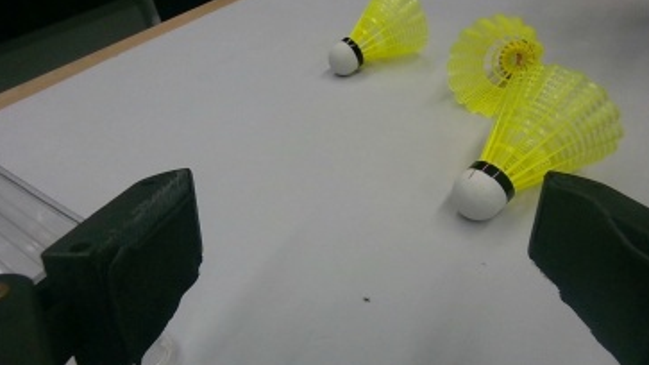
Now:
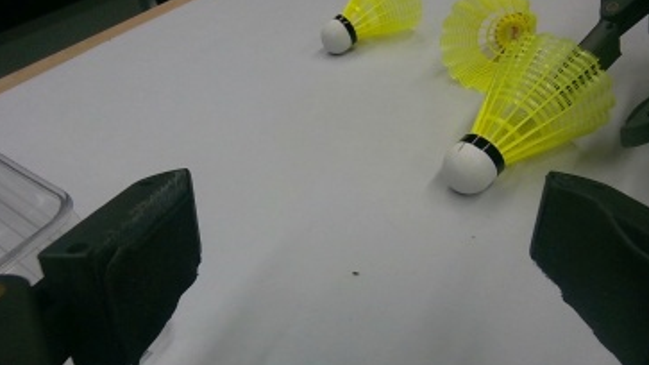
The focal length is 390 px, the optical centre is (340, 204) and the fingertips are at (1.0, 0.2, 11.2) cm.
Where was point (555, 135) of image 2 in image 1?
[564, 163]
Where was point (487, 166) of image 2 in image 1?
[497, 194]
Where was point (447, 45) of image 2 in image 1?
[454, 70]
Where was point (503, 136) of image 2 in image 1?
[512, 164]
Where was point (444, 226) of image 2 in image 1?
[454, 252]
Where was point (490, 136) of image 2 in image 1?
[500, 164]
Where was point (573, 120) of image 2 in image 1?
[581, 150]
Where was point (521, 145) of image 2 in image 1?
[530, 173]
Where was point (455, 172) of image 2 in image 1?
[464, 199]
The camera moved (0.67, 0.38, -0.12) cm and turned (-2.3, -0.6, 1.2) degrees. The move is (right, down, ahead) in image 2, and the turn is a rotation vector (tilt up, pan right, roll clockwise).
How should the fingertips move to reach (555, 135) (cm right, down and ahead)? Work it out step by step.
Same point in image 1: (564, 163)
Lens distortion: small
With the camera's turn undone = (564, 163) rotated by (2.3, 0.6, -1.2) degrees = (570, 142)
Shift in x = 570 - 555 = 15 px
Pixels from centre = 570 - 340 = 230 px
Depth = (focal length · move right - pixels from centre · move ahead) / shift = (390 · 0.67 - 230 · (-0.12)) / 15 = (261.3 - (-27.6)) / 15 = 288.9 / 15 = 19.3 cm
Right of the camera ≈ 10.8 cm
Down from the camera ≈ -3.5 cm
From the fingertips = (right, down, depth) - fingertips = (10.8, -3.5, 19.3) - (1.0, 0.2, 11.2) = (9.8, -3.7, 8.1) cm
Between the fingers? no
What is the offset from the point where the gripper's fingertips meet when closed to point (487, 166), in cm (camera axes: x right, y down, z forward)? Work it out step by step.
Same point in image 1: (497, 194)
Lens distortion: small
With the camera's turn undone = (497, 194) rotated by (2.3, 0.6, -1.2) degrees = (502, 175)
Shift in x = 502 - 487 = 15 px
Pixels from centre = 502 - 340 = 162 px
Depth = (focal length · move right - pixels from centre · move ahead) / shift = (390 · 0.67 - 162 · (-0.12)) / 15 = (261.3 - (-19.44)) / 15 = 280.74 / 15 = 18.7 cm
Right of the camera = (x - centre x) · depth / focal length = (487 - 340) · 18.7 / 390 = 7.0 cm
Down from the camera = (y - centre y) · depth / focal length = (166 - 204) · 18.7 / 390 = -1.8 cm
From the fingertips = (right, down, depth) - fingertips = (7.0, -1.8, 18.7) - (1.0, 0.2, 11.2) = (6.0, -2.0, 7.5) cm
Between the fingers? no
